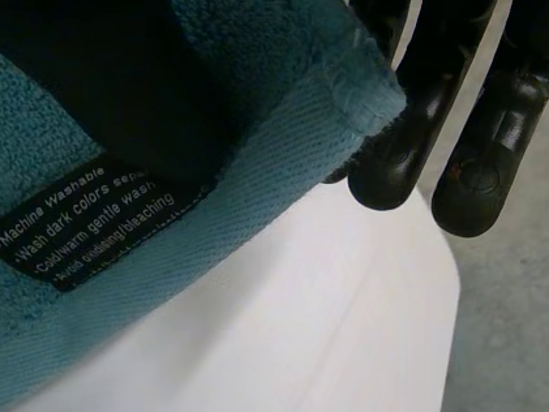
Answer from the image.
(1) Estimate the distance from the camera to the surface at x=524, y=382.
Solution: approx. 0.66 meters
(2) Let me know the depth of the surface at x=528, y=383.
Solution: approx. 0.66 meters
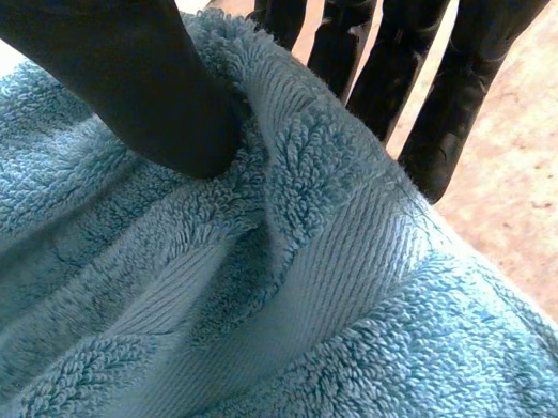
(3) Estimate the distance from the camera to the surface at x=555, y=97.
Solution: approx. 0.63 meters
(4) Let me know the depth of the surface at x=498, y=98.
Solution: approx. 0.66 meters
